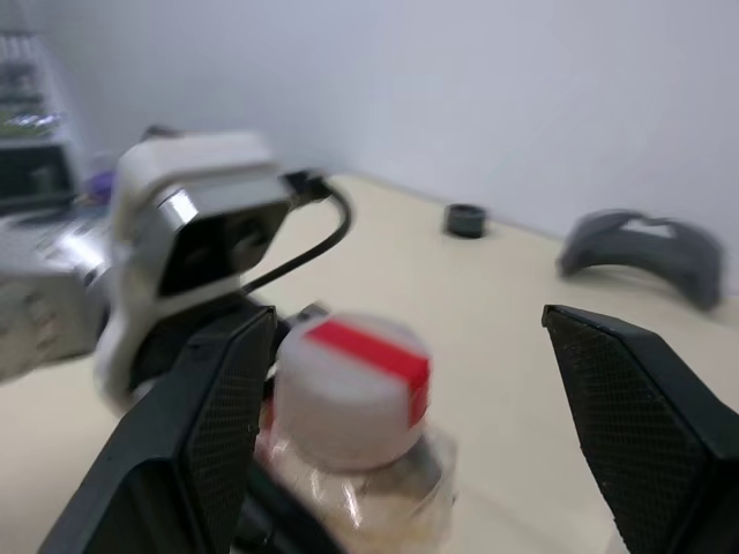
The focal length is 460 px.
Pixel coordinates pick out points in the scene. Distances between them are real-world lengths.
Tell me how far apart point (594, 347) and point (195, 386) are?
69mm

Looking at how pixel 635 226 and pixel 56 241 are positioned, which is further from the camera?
pixel 635 226

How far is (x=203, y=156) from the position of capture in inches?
5.69

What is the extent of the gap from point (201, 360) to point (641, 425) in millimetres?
69

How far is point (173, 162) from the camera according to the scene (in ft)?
0.45

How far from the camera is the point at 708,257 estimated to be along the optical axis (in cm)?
46.6

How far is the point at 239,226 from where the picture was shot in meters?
0.15

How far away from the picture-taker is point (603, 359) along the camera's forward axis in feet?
0.26

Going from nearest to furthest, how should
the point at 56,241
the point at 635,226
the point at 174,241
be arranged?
the point at 174,241 < the point at 56,241 < the point at 635,226

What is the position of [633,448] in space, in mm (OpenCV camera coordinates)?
(42, 27, 71)

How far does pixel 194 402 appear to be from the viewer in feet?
0.21

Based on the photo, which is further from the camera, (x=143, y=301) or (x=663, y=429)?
(x=143, y=301)

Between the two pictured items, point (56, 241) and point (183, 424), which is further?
point (56, 241)

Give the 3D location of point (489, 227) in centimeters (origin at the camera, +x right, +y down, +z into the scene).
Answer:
(18.5, -7.5, 68.2)

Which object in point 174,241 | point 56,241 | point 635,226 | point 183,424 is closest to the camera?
point 183,424

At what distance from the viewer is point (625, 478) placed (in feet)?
0.24

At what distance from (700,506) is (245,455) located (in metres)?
0.07

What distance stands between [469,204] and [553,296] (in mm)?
274

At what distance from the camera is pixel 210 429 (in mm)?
67

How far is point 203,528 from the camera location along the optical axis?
0.06 metres

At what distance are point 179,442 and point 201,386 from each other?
1.0 cm

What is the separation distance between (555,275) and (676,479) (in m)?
0.53

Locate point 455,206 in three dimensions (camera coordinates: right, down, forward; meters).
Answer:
(0.133, -0.106, 0.671)
